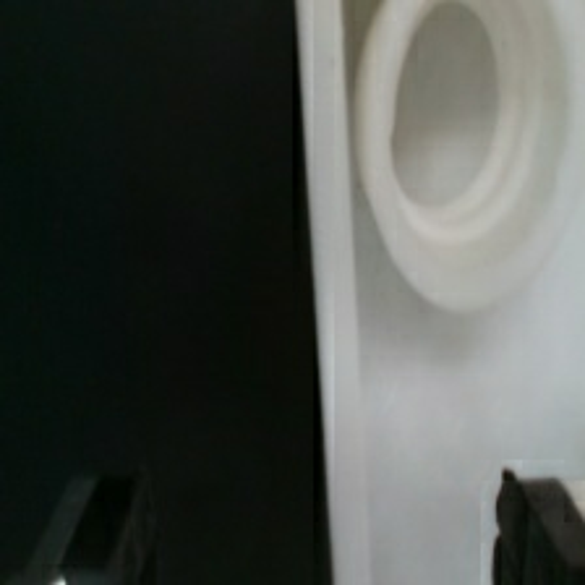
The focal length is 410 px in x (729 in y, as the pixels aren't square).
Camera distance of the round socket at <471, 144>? 84mm
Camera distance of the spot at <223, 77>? 89mm
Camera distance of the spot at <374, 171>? 64mm
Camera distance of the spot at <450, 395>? 94mm
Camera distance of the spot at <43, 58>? 91mm
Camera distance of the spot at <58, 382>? 102mm
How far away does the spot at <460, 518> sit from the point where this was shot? 98mm
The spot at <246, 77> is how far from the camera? 88mm
